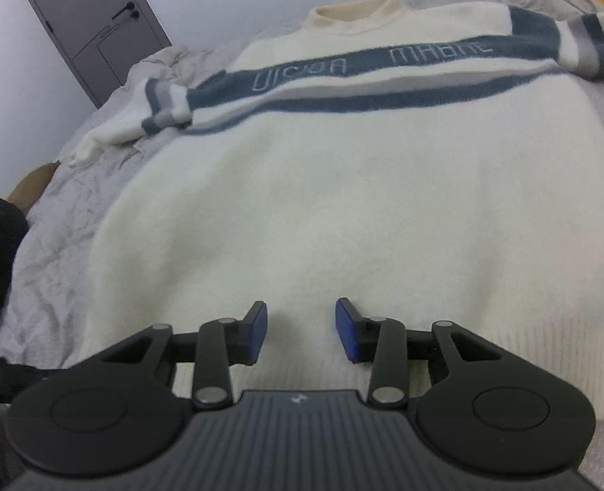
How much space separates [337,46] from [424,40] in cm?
12.3

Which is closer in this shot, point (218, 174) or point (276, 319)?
point (276, 319)

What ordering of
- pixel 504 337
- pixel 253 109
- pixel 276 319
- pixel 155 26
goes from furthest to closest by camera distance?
1. pixel 155 26
2. pixel 253 109
3. pixel 276 319
4. pixel 504 337

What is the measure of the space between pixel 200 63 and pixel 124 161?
388 mm

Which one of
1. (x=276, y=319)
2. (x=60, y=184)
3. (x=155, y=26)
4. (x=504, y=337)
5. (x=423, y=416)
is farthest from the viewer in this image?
(x=155, y=26)

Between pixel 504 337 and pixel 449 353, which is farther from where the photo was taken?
pixel 504 337

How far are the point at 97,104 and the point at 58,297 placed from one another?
2110 mm

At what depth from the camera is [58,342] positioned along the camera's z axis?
20.9 cm

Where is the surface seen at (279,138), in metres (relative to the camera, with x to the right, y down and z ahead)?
(-0.018, -0.088, 0.239)

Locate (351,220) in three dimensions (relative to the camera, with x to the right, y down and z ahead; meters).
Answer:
(0.027, -0.014, 0.163)

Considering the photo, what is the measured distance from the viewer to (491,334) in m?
0.108

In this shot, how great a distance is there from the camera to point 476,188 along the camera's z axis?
16.1 cm

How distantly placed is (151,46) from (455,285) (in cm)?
175.9

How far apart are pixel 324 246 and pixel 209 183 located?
11.5 centimetres

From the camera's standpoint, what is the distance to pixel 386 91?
0.240 metres

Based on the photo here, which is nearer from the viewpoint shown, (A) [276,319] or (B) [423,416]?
(B) [423,416]

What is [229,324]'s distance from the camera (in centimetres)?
9.8

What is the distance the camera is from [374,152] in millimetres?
205

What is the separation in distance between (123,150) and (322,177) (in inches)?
16.85

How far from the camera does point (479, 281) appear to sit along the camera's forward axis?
120 mm

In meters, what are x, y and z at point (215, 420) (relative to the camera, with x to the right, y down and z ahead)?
(-0.017, 0.034, 0.050)

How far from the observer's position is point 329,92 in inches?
10.12

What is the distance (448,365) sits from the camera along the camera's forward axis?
0.066 meters
